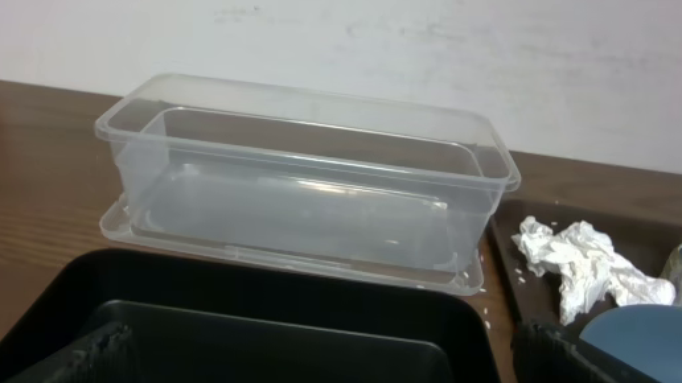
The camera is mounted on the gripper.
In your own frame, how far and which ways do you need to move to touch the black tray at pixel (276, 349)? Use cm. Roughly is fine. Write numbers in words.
Three centimetres to the left, fifteen centimetres down, fourteen centimetres forward
